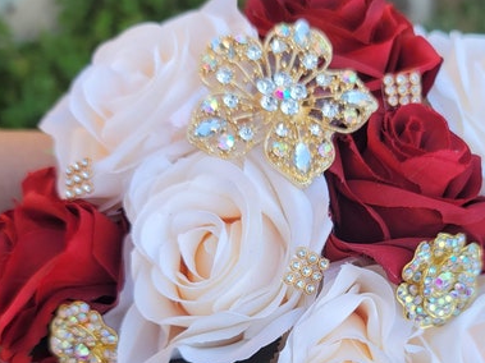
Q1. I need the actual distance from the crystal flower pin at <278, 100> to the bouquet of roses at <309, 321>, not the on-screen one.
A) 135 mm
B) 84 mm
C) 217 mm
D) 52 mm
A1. B) 84 mm

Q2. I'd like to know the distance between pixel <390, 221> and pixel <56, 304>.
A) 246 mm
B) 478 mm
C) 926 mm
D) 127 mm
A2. D) 127 mm

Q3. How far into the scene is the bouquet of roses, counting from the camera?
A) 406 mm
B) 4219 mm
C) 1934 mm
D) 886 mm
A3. A) 406 mm

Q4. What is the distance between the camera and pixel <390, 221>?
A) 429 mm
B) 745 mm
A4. A) 429 mm

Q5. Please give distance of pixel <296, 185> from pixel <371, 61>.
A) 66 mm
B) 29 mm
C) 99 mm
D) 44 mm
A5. A) 66 mm

